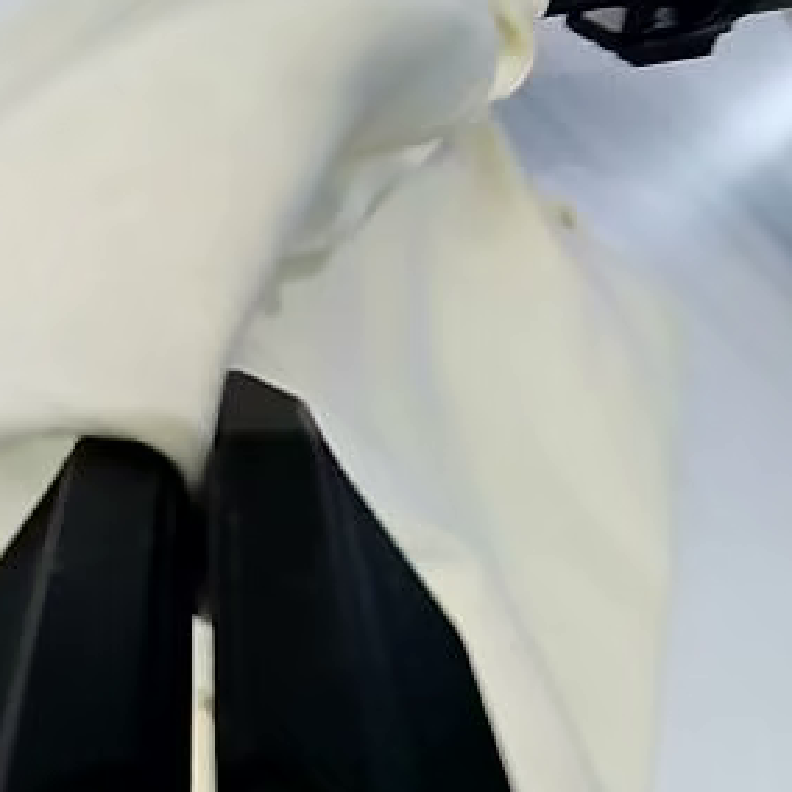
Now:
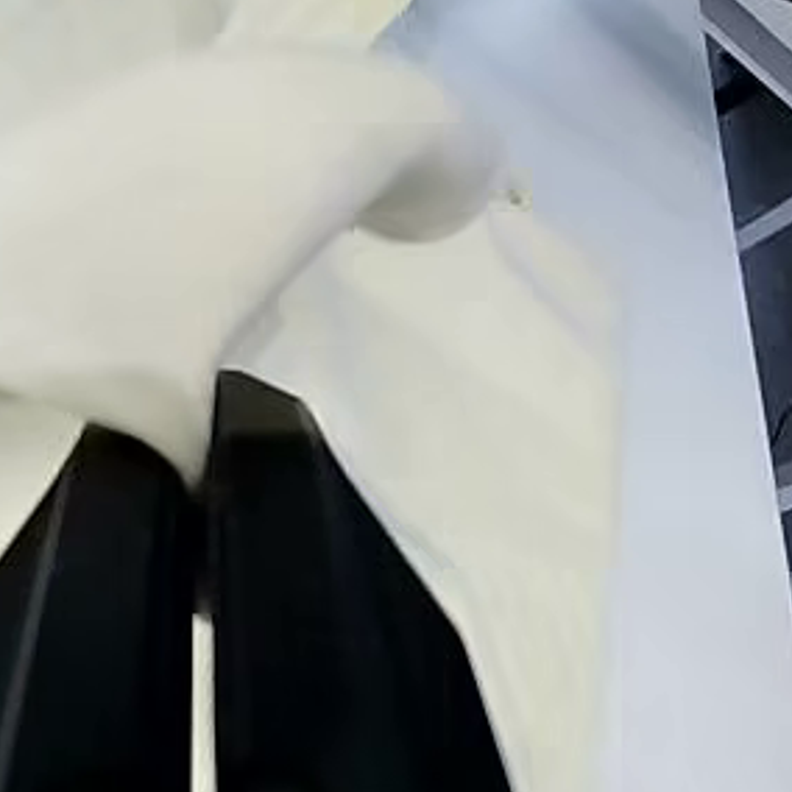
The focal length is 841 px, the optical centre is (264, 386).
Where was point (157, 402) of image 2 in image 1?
moved
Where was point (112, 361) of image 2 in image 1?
moved
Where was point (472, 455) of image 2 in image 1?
out of view
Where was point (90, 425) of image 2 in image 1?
on the gripper
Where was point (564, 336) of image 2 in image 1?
out of view
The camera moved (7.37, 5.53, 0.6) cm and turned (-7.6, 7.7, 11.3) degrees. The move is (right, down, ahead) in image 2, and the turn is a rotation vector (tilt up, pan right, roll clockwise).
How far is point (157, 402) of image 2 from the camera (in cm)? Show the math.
Match in image 1: it moved, so can't triangulate
Depth ~ 7.3 cm
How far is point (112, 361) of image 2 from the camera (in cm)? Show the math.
Match in image 1: it moved, so can't triangulate
Depth ~ 7.5 cm
